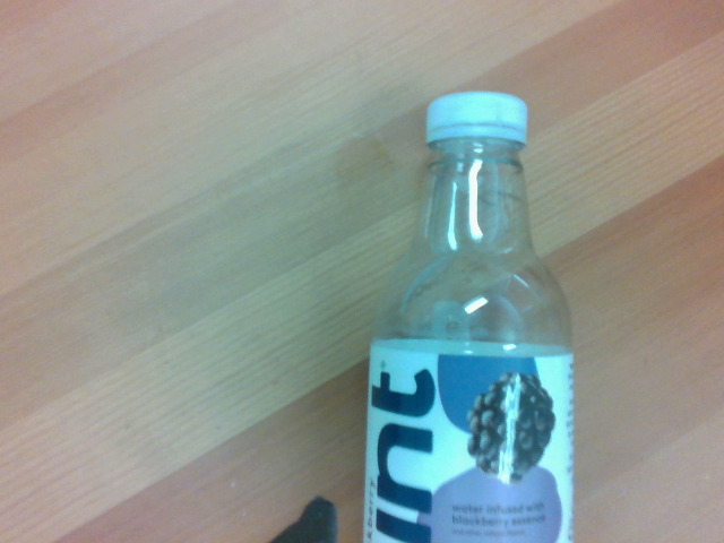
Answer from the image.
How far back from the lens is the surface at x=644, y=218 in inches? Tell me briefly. Roughly 10.5 inches from the viewpoint.
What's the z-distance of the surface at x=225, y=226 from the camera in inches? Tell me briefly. It's 10.4 inches away.
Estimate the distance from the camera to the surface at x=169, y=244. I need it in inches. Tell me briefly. Roughly 10.4 inches.
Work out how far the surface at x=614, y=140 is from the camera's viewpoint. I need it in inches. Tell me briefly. The surface at x=614, y=140 sits about 10.6 inches away.
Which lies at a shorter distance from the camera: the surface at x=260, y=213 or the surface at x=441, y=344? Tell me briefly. Looks like the surface at x=441, y=344.
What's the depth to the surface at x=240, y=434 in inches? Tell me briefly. Somewhere near 10.2 inches.
